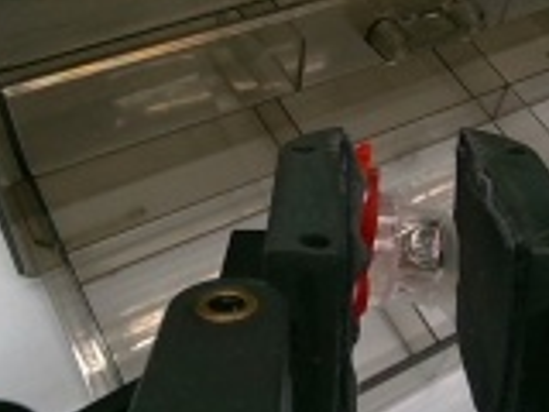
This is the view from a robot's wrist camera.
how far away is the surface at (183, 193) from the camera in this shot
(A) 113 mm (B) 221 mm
(B)
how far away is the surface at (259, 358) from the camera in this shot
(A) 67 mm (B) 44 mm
(A)
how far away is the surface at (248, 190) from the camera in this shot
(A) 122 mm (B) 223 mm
(B)
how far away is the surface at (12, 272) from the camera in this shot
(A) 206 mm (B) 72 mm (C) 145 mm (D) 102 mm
(A)
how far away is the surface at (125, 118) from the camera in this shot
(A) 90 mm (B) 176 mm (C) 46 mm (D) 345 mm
(B)
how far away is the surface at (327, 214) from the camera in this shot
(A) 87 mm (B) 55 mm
(A)
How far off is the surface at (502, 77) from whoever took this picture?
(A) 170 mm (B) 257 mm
(B)
